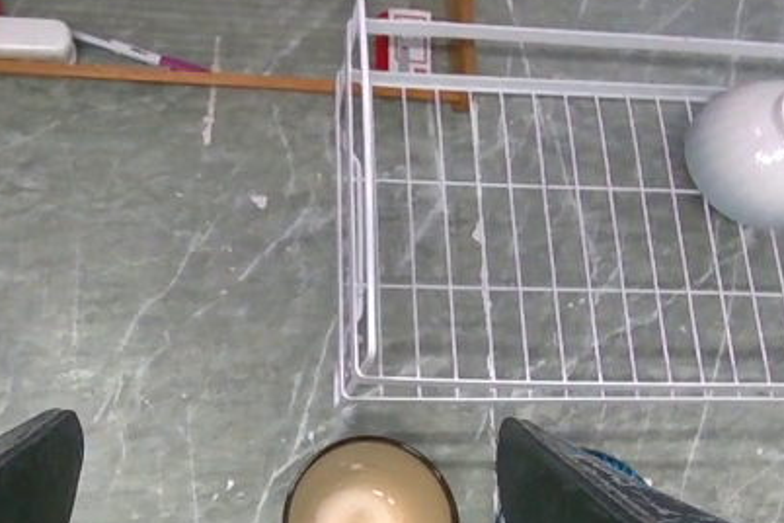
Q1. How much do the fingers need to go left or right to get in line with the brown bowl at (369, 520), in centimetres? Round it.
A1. Right by 5 cm

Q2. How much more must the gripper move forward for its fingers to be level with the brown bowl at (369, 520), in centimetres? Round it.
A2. 16 cm

